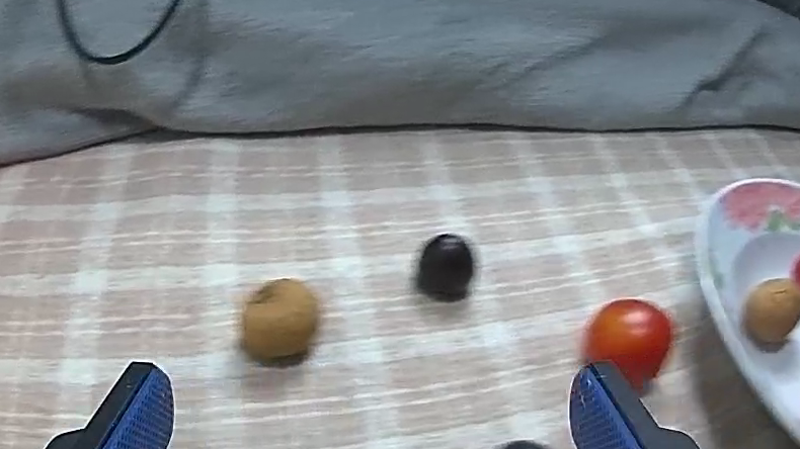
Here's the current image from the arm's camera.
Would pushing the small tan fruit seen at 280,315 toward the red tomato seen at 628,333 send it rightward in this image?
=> Yes.
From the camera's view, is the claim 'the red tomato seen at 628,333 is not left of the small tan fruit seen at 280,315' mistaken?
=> No.
